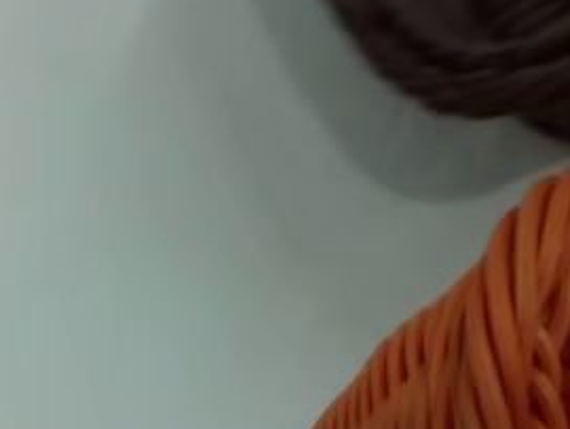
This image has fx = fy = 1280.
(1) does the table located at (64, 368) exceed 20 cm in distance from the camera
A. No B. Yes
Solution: B
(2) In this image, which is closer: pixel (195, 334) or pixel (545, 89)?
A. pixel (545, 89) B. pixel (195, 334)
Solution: A
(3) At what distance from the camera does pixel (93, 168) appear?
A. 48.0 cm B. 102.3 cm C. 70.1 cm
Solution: A
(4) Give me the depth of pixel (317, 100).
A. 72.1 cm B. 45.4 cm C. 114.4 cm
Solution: B
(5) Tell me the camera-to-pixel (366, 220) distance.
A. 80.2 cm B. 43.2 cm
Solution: B
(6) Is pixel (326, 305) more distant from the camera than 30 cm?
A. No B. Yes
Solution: B
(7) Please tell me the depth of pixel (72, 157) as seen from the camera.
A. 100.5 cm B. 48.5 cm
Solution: B
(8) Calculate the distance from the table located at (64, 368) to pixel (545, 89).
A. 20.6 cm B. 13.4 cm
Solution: A
